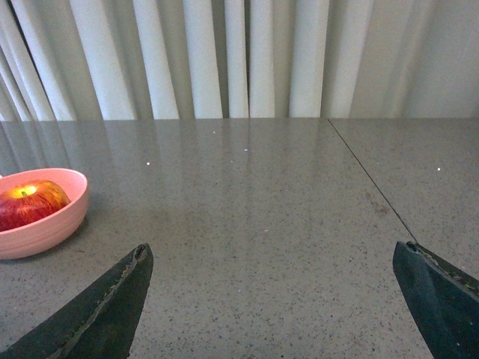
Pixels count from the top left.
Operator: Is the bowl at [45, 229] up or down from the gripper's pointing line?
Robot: Down.
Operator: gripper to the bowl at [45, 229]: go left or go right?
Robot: Left.
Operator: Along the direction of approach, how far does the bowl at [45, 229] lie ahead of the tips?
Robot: Around 156 millimetres.
